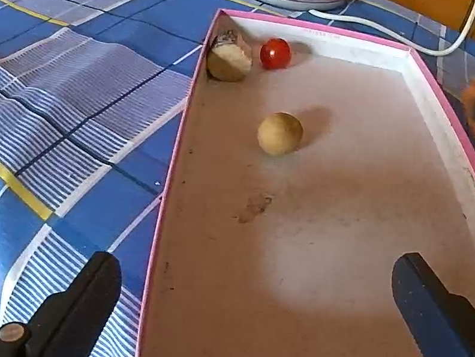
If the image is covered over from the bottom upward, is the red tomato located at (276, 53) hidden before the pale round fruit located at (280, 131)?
no
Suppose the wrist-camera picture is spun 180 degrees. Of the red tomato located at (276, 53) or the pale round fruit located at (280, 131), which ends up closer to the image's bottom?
the red tomato
